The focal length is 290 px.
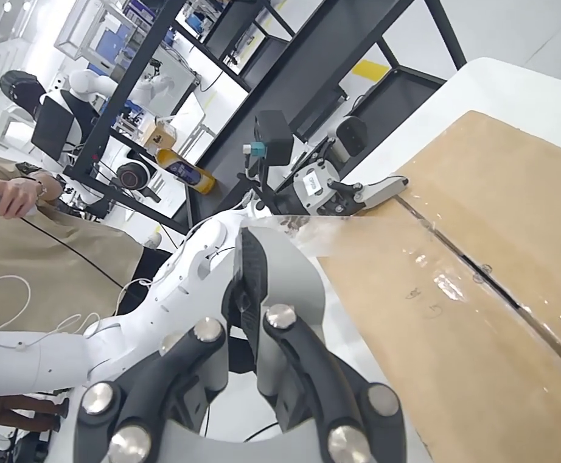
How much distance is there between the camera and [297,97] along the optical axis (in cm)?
73.6

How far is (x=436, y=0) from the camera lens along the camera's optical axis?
2.051 feet

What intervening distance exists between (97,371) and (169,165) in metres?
0.524

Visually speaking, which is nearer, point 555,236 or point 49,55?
point 555,236

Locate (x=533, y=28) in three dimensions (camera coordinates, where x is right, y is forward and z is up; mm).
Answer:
(1061, 1197, 845)

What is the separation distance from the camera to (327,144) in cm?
38.9

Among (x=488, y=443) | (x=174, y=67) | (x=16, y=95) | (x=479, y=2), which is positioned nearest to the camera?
(x=488, y=443)

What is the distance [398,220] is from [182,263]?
285mm

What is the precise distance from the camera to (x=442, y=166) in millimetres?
325

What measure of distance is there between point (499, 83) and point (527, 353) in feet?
1.578

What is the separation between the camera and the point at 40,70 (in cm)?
401.4

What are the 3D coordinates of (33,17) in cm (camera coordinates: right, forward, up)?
(-361.7, 378.0, 314.0)

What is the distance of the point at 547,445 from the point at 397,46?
197.3 cm

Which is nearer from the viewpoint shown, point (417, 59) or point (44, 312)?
point (44, 312)

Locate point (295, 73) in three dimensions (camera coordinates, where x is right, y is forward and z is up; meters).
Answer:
(0.042, 0.808, 0.431)

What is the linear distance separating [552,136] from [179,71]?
3.506 m

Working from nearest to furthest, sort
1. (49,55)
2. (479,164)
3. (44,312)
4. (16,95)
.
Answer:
(479,164) → (44,312) → (16,95) → (49,55)

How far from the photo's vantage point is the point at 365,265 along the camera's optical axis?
338 millimetres

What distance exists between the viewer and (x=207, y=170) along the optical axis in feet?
3.076

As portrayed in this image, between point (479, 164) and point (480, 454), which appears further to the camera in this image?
point (479, 164)

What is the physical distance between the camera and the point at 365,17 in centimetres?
70.4

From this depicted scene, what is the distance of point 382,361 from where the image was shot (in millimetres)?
285

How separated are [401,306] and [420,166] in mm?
160
